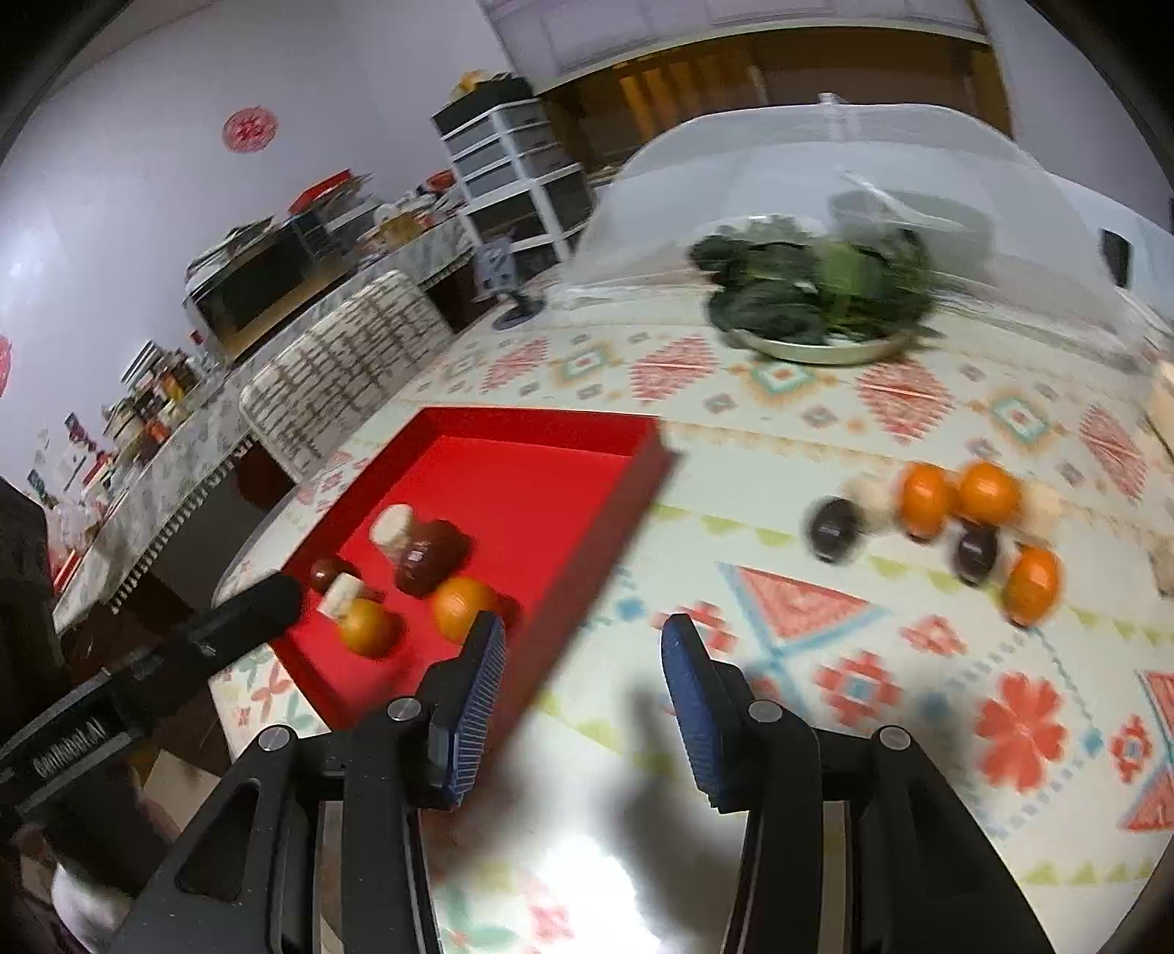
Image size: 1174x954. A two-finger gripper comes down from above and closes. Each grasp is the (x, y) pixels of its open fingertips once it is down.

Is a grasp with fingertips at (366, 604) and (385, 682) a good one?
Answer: No

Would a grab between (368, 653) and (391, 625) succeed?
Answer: No

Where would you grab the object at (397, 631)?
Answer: [[358, 668], [401, 609]]

